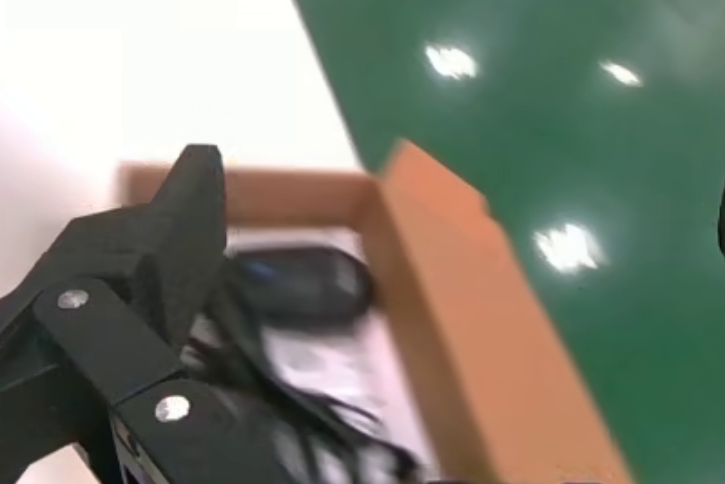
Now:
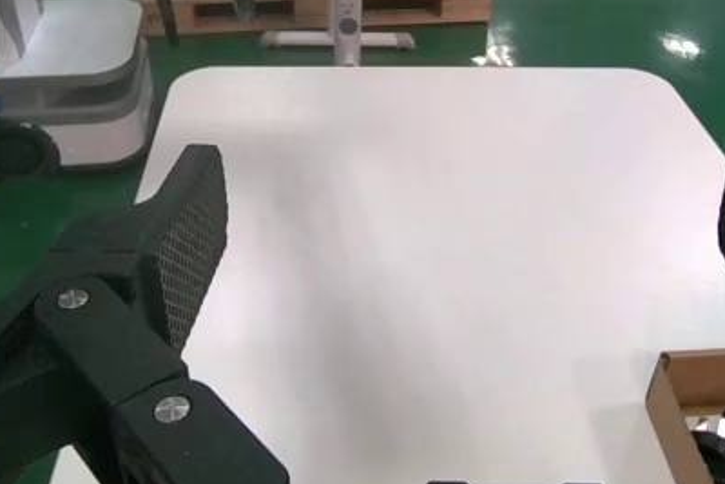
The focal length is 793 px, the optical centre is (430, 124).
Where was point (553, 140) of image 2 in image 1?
out of view
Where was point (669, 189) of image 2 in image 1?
[239, 37]
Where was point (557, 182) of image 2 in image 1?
[115, 16]
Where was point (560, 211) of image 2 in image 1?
[110, 46]
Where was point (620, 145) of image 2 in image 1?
out of view
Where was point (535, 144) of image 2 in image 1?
out of view
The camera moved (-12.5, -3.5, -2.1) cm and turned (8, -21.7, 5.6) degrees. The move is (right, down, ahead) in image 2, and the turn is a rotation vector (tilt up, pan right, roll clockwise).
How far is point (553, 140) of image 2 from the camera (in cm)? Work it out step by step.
In image 1: out of view, so can't triangulate
Estimated depth ~ 81.3 cm
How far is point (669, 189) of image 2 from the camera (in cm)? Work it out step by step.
In image 1: (239, 37)
Lens distortion: small
Without the rotation = (239, 37) rotated by (-8, 21.7, -5.6) degrees = (542, 154)
Shift in x = 542 - 669 = -127 px
Pixels from centre = 542 - 430 = 112 px
Depth = (focal length * move right - pixels from centre * move ahead) / shift = (793 * (-12.5) - 112 * (-2.1)) / (-127) = (-9912.5 - (-235.2)) / (-127) = -9677.3 / (-127) = 76.2 cm
